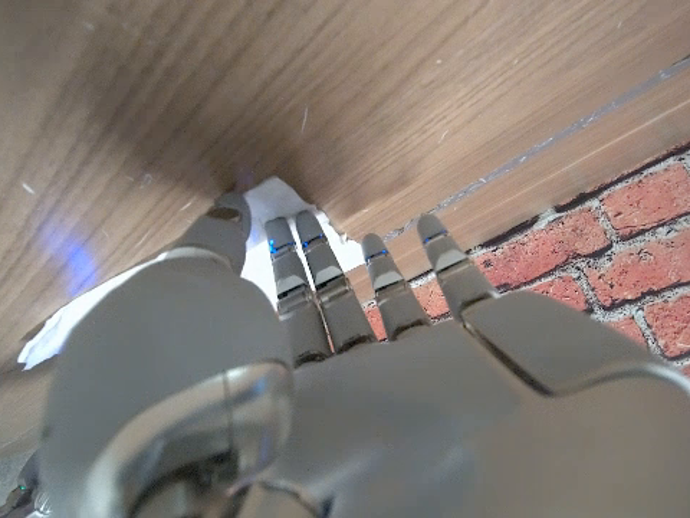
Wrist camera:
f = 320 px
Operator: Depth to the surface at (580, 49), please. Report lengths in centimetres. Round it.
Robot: 16 centimetres
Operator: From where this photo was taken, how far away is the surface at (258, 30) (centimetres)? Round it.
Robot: 9 centimetres
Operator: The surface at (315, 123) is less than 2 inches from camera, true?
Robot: No
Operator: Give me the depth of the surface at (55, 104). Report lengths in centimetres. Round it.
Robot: 8 centimetres
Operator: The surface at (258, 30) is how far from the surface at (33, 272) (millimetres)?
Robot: 139 millimetres
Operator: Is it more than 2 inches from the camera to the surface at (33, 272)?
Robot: Yes
